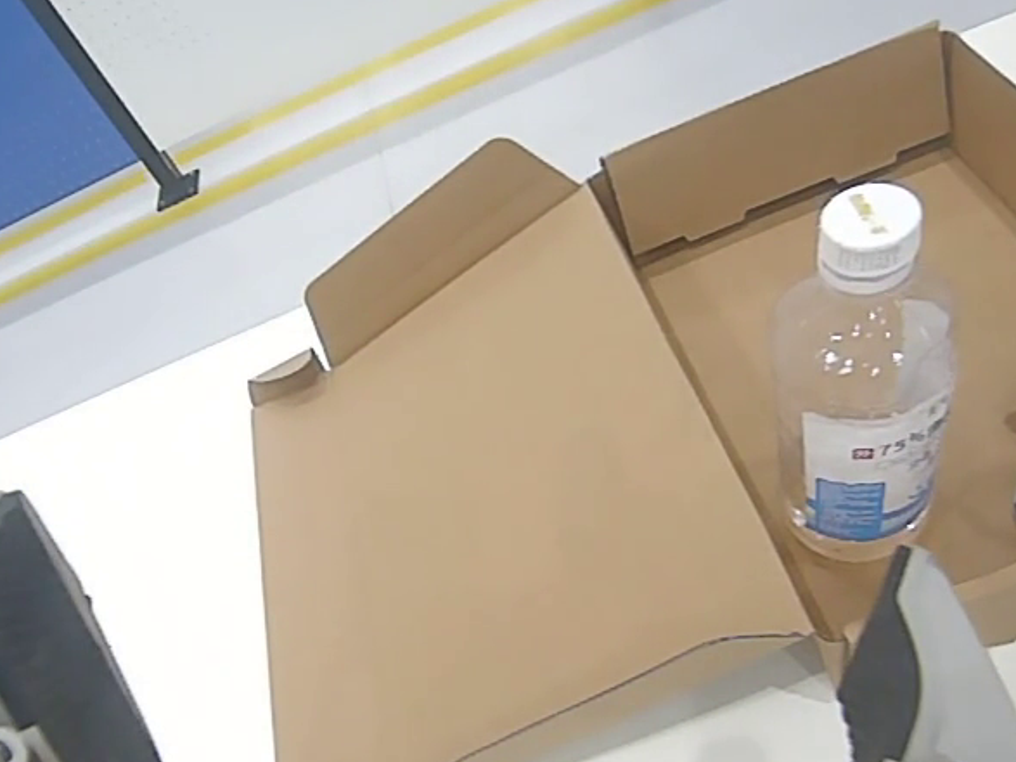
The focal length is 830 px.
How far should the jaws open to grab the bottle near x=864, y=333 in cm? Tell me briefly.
Just about 6.0 centimetres.
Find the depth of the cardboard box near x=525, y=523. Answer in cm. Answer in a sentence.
It's about 41.0 centimetres away.
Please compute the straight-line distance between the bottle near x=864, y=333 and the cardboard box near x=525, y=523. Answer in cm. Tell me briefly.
Roughly 18.2 centimetres.
